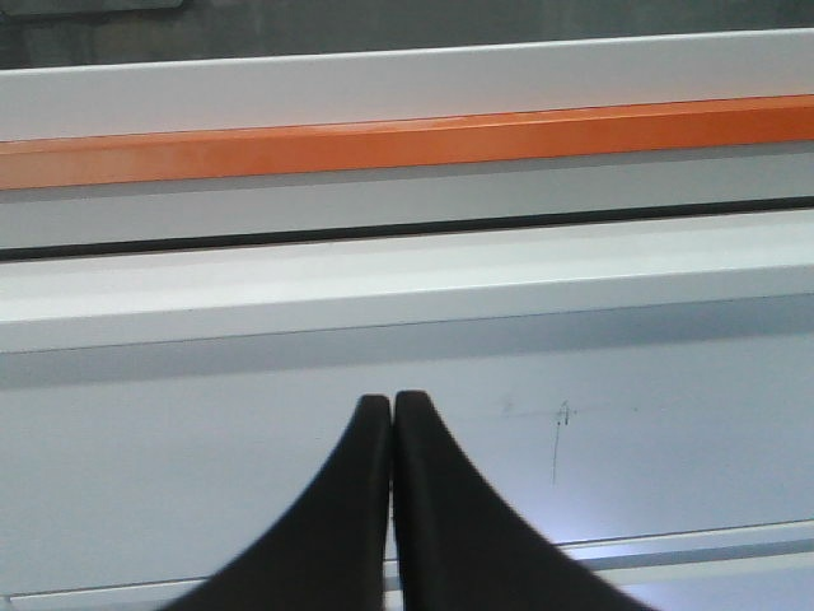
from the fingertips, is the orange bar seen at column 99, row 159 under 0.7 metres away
Yes
